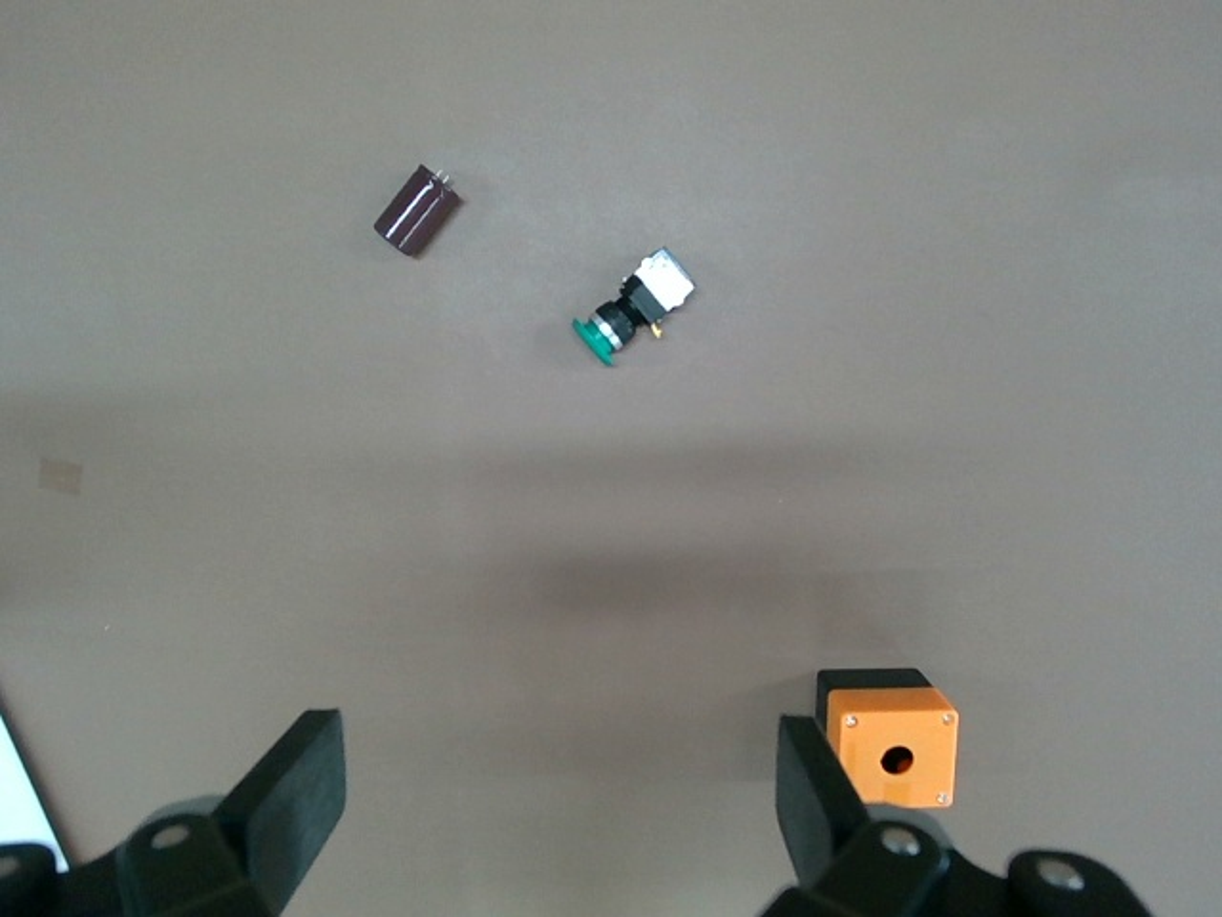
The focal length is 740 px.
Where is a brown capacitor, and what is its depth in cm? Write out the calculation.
Location: (426, 201)
Edges: (393, 243), (445, 177)
Apparent size = √((445 − 393)² + (243 − 177)²) = 84 px
Physical size ≈ 5.3 cm
Distance = focal length × physical size / apparent size = 740 × 5.3 / 84 = 46.7 cm
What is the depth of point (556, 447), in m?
0.514
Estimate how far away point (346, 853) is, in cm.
57.5
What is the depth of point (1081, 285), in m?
0.490
